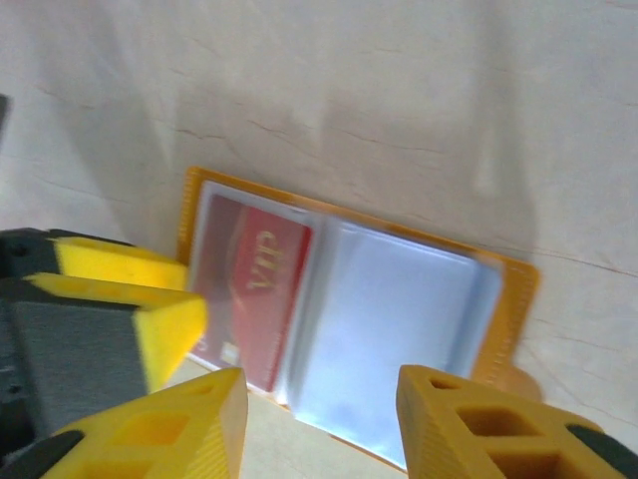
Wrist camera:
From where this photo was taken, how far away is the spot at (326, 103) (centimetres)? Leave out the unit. 16.5
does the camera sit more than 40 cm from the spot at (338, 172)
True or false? False.
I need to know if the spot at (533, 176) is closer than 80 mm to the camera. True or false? False.
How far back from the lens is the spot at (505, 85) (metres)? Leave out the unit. 0.138
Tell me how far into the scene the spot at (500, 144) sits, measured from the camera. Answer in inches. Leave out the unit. 5.6
